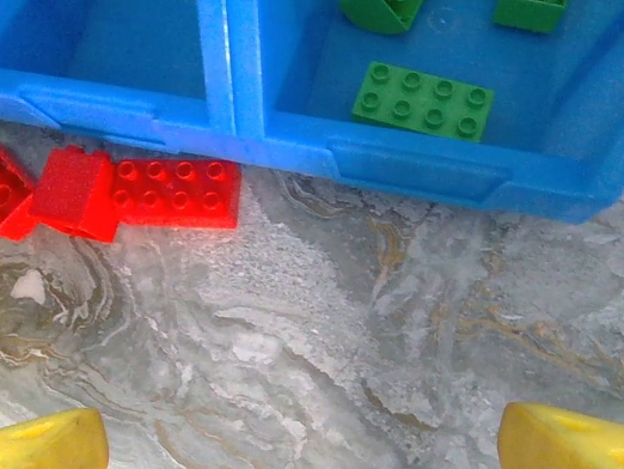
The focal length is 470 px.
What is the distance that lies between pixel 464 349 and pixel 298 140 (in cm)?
12.4

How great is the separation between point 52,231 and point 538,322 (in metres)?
0.262

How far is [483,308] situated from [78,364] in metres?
0.208

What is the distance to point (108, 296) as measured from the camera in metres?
0.247

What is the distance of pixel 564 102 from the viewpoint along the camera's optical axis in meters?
0.225

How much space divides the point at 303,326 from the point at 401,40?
0.548 feet

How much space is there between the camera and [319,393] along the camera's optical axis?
0.729 feet

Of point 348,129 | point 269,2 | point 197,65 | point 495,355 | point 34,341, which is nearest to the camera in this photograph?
point 269,2

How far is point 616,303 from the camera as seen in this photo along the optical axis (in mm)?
220

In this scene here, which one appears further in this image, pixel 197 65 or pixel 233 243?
pixel 197 65

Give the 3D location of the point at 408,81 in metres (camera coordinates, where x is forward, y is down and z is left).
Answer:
(0.236, -0.076, -0.048)

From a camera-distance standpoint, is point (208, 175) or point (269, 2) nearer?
point (269, 2)

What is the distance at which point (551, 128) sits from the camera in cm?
23.6

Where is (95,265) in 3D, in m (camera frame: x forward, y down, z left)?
(0.252, 0.017, 0.120)

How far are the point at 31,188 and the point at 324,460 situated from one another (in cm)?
20.5

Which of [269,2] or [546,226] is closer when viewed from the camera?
[269,2]

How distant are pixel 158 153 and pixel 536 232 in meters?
0.204

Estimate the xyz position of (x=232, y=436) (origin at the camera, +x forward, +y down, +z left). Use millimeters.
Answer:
(221, 98, 39)

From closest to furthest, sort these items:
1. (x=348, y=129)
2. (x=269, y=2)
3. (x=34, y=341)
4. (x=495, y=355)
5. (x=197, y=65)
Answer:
1. (x=269, y=2)
2. (x=348, y=129)
3. (x=495, y=355)
4. (x=34, y=341)
5. (x=197, y=65)

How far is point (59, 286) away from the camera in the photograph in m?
0.251

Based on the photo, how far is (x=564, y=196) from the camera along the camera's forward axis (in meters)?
0.182

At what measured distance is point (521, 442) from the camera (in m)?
0.085

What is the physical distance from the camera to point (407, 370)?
0.221m
